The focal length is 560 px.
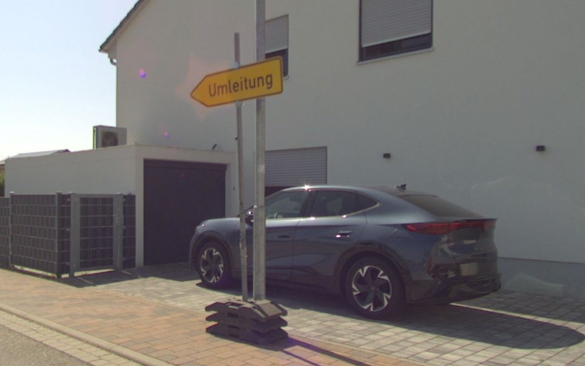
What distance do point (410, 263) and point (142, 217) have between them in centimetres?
591

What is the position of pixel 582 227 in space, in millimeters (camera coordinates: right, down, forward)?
(4092, 631, 9033)

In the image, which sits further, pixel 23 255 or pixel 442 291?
pixel 23 255

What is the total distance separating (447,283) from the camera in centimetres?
655

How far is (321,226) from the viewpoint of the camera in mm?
7348

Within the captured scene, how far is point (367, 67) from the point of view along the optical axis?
36.6 ft

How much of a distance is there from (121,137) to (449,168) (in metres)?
8.69

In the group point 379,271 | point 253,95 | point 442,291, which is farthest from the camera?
point 379,271

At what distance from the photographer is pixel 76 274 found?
9.67 metres

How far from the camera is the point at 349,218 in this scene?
7.21 metres

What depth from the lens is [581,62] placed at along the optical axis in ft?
29.9

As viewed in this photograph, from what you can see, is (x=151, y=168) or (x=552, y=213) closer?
(x=552, y=213)

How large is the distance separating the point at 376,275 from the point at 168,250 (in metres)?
5.87

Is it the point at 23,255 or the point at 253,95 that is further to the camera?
the point at 23,255

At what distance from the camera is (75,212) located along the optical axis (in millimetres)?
9567

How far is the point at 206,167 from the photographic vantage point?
40.7 feet

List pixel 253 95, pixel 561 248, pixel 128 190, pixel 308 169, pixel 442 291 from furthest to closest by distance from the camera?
1. pixel 308 169
2. pixel 128 190
3. pixel 561 248
4. pixel 442 291
5. pixel 253 95

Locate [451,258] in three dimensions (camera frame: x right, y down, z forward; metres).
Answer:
(1.71, 0.81, 6.60)

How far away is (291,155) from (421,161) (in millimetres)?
2874

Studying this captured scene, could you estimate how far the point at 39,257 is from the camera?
976cm

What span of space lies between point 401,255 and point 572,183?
12.7ft

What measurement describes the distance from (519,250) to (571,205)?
38.3 inches

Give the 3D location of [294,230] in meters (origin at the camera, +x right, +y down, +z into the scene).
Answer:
(0.01, 0.60, 7.56)
